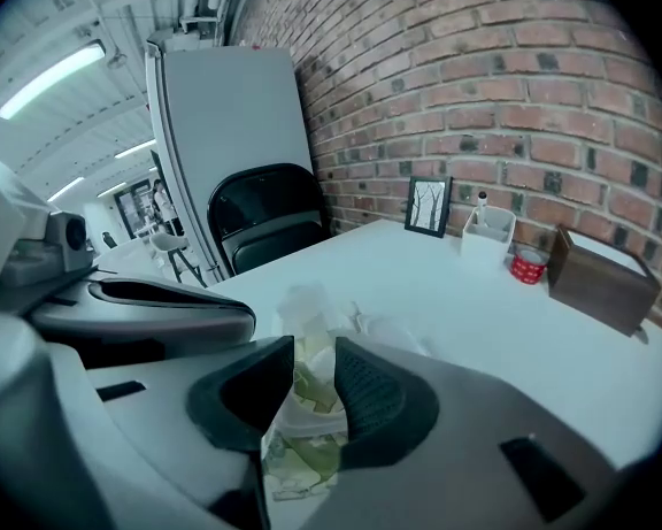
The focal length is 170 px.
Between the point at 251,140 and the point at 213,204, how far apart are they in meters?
0.27

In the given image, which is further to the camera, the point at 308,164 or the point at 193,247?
the point at 308,164

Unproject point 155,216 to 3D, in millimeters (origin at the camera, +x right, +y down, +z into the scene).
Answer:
(-2958, -793, 2047)

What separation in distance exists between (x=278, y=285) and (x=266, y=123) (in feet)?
1.95

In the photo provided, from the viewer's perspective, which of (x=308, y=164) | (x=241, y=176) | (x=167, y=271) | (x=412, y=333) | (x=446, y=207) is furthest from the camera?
(x=167, y=271)

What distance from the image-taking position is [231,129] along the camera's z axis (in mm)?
437

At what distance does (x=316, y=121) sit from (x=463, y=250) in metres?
0.74

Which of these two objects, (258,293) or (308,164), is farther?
(308,164)

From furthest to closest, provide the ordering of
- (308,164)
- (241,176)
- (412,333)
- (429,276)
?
(308,164) > (241,176) > (429,276) > (412,333)

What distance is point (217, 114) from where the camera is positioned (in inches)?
15.31

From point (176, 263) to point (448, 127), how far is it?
1.91 meters

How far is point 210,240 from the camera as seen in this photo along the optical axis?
534 mm

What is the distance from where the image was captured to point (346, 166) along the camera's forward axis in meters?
0.62

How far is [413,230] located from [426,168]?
173 mm

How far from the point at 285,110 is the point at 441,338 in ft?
2.67

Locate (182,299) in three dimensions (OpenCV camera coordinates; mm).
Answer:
(-89, 22, 83)

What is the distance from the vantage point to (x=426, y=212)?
424mm

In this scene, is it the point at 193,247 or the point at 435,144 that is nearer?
the point at 435,144

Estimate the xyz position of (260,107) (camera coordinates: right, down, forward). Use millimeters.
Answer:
(-245, -570, 457)

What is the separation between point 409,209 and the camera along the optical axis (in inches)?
18.13

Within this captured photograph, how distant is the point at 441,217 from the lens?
397mm

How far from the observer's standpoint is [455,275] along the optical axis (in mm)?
288

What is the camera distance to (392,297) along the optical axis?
27.3 cm
